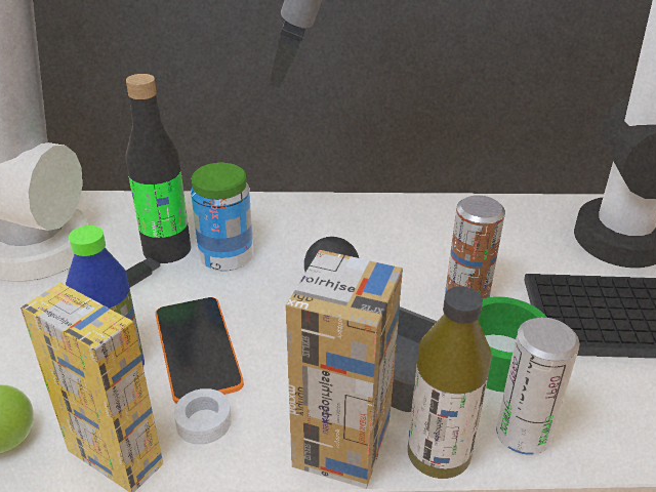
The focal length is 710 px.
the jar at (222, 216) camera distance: 834 millimetres.
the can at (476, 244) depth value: 766 millimetres.
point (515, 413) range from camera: 640 millimetres.
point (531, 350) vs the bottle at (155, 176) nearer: Point (531, 350).
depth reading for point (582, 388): 733 millimetres.
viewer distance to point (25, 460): 664 millimetres.
